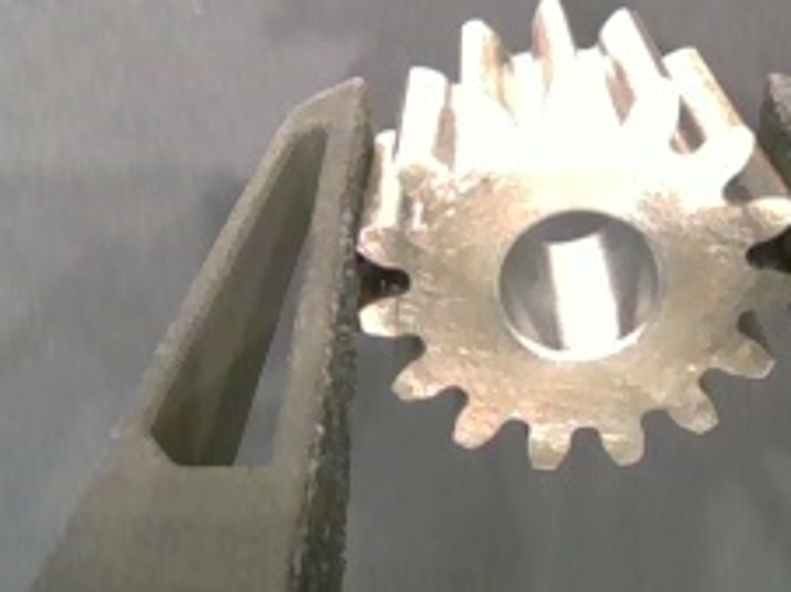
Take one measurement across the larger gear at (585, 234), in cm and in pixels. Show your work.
True span ~ 3.8 cm
Edges: (362, 234), (778, 234)
Apparent span = 778 - 362 = 416 px
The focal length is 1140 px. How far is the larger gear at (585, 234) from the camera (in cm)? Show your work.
Depth = focal length * true span / apparent span = 1140 * 3.8 / 416 = 10.4 cm
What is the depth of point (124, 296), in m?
0.21
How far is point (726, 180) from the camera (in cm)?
10.3
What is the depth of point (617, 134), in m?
0.10
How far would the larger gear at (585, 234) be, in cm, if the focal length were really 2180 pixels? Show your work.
Depth = focal length * true span / apparent span = 2180 * 3.8 / 416 = 19.9 cm
